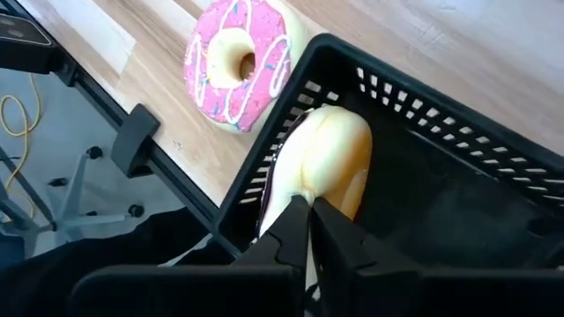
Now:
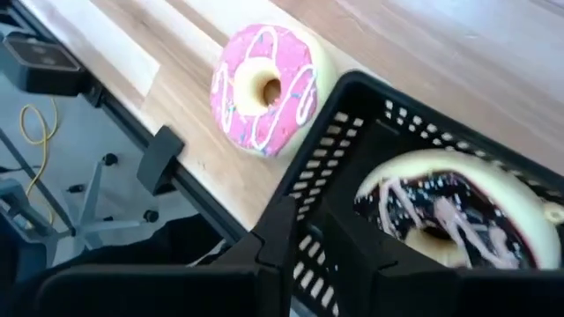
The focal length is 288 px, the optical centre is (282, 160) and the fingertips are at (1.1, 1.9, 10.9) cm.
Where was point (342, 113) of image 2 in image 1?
[314, 82]
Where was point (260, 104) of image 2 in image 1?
[235, 78]
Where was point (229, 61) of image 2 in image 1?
[202, 32]
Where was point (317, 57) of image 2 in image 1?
[291, 26]
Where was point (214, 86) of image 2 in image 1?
[187, 58]
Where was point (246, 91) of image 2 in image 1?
[220, 63]
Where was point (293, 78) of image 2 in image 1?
[267, 49]
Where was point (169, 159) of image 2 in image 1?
[144, 138]
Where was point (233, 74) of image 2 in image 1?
[207, 45]
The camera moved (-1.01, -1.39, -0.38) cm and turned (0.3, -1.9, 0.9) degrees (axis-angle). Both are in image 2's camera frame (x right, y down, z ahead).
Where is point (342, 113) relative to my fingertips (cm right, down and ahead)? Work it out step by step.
In image 1: (314, 82)
Lens distortion: small
With the camera's turn undone = (314, 82) rotated by (-0.3, 1.9, -0.9) degrees = (322, 83)
Shift in y = 83 − 113 = -30 px
Pixels from centre = 83 − 160 = -77 px
Depth = (focal length × move down − pixels from centre × move ahead) / shift = (288 × (-1.39) − (-77) × (-0.38)) / (-30) = (-400.32 − 29.26) / (-30) = -429.58 / (-30) = 14.3 cm
Right of the camera = (x − centre x) × depth / focal length = (342 − 282) × 14.3 / 288 = 3.0 cm
Down from the camera = (y − centre y) × depth / focal length = (113 − 160) × 14.3 / 288 = -2.3 cm
From the fingertips = (right, down, depth) − fingertips = (3.0, -2.3, 14.3) − (1.1, 1.9, 10.9) = (1.9, -4.2, 3.4) cm
If I closed now, would that point be between the fingertips? no
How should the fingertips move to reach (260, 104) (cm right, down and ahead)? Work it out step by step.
In image 1: (235, 78)
Lens distortion: small
With the camera's turn undone = (235, 78) rotated by (-0.3, 1.9, -0.9) degrees = (244, 81)
Shift in y = 81 − 104 = -23 px
Pixels from centre = 81 − 160 = -79 px
Depth = (focal length × move down − pixels from centre × move ahead) / shift = (288 × (-1.39) − (-79) × (-0.38)) / (-23) = (-400.32 − 30.02) / (-23) = -430.34 / (-23) = 18.7 cm
Right of the camera = (x − centre x) × depth / focal length = (260 − 282) × 18.7 / 288 = -1.4 cm
Down from the camera = (y − centre y) × depth / focal length = (104 − 160) × 18.7 / 288 = -3.6 cm
From the fingertips = (right, down, depth) − fingertips = (-1.4, -3.6, 18.7) − (1.1, 1.9, 10.9) = (-2.5, -5.5, 7.8) cm
If I closed now, would that point be between the fingertips? no
